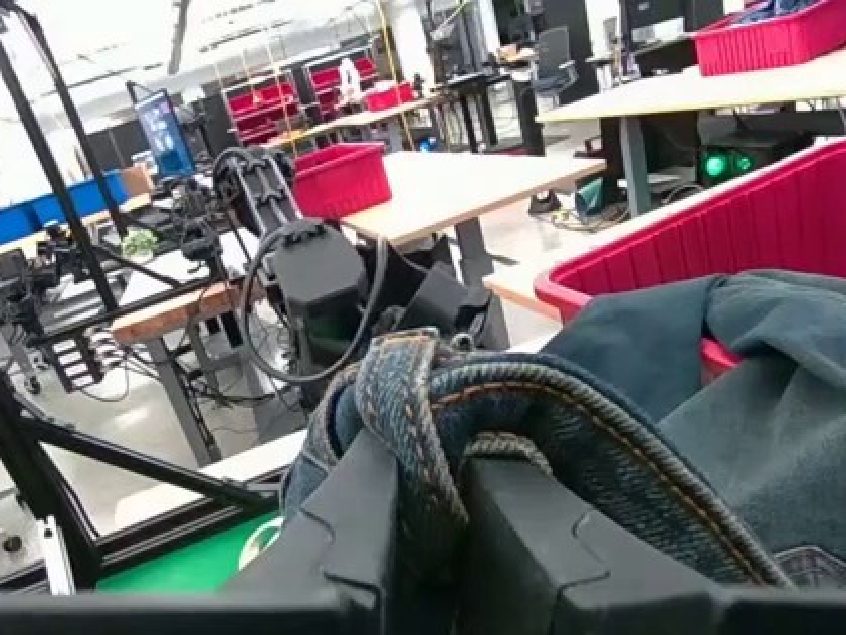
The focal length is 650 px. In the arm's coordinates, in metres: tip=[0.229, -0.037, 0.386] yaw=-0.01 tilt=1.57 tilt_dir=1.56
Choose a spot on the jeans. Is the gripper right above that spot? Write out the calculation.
Jeans: pixel (414, 402)
Where the gripper would land: (414, 472)
Offset right in the picture ~ 0.004 m
Offset up in the picture ~ -0.010 m (as if seen from straight overhead; perspective puts the point's pixel above the landing spot)
Picture right, in the arm's axes = (cos(yaw), sin(yaw)) = (cos(-0.01), sin(-0.01)) = (1.000, -0.010)
Picture up, in the arm's axes = (-sin(yaw), cos(yaw)) = (0.010, 1.000)
Move = offset right * picture right + offset up * picture up = 0.004 * (1.000, -0.010) + (-0.010) * (0.010, 1.000) = (0.004, -0.010) m
New position = tip + move = (0.229, -0.037) + (0.004, -0.010) = (0.233, -0.047) m
Distance to move = sqrt(0.004**2 + (-0.010)**2) = 0.011 m
Lined up (within 0.02 m)? 0.011 < 0.02, so yes
